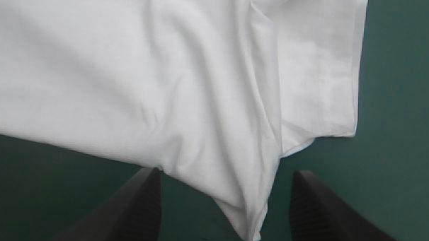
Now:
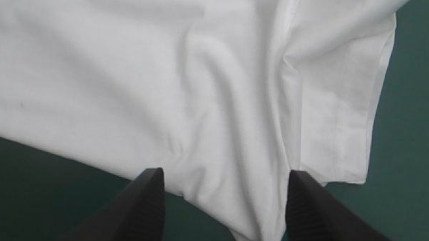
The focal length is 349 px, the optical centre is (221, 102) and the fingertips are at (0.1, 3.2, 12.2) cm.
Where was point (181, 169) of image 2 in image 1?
[157, 140]
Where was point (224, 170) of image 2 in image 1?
[203, 137]
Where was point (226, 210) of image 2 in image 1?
[207, 178]
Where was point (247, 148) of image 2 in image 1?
[224, 109]
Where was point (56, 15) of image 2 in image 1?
out of view
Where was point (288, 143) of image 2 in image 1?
[266, 98]
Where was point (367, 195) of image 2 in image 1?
[358, 147]
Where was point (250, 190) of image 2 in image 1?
[230, 153]
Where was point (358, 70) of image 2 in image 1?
[336, 12]
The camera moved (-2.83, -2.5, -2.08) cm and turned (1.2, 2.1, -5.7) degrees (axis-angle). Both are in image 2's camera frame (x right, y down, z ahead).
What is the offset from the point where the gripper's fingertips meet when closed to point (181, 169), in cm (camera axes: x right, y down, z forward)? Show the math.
In image 1: (157, 140)
Lens distortion: small
Corrected for the turn = (157, 140) rotated by (-1.2, -2.1, 5.7) degrees = (140, 140)
Shift in x = 140 − 181 = -41 px
Pixels from centre = 140 − 221 = -81 px
Depth = (focal length × move right − pixels from centre × move ahead) / shift = (349 × (-2.83) − (-81) × (-2.08)) / (-41) = (-987.67 − 168.48) / (-41) = -1156.15 / (-41) = 28.2 cm
Right of the camera = (x − centre x) × depth / focal length = (181 − 221) × 28.2 / 349 = -3.2 cm
Down from the camera = (y − centre y) × depth / focal length = (169 − 102) × 28.2 / 349 = 5.4 cm
From the fingertips = (right, down, depth) − fingertips = (-3.2, 5.4, 28.2) − (0.1, 3.2, 12.2) = (-3.3, 2.2, 16.0) cm
Between the fingers? no
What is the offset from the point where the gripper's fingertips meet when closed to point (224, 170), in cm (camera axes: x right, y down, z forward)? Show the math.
In image 1: (203, 137)
Lens distortion: small
Corrected for the turn = (203, 137) rotated by (-1.2, -2.1, 5.7) degrees = (186, 142)
Shift in x = 186 − 224 = -38 px
Pixels from centre = 186 − 221 = -35 px
Depth = (focal length × move right − pixels from centre × move ahead) / shift = (349 × (-2.83) − (-35) × (-2.08)) / (-38) = (-987.67 − 72.8) / (-38) = -1060.47 / (-38) = 27.9 cm
Right of the camera = (x − centre x) × depth / focal length = (224 − 221) × 27.9 / 349 = 0.2 cm
Down from the camera = (y − centre y) × depth / focal length = (170 − 102) × 27.9 / 349 = 5.4 cm
From the fingertips = (right, down, depth) − fingertips = (0.2, 5.4, 27.9) − (0.1, 3.2, 12.2) = (0.1, 2.2, 15.7) cm
Between the fingers? no
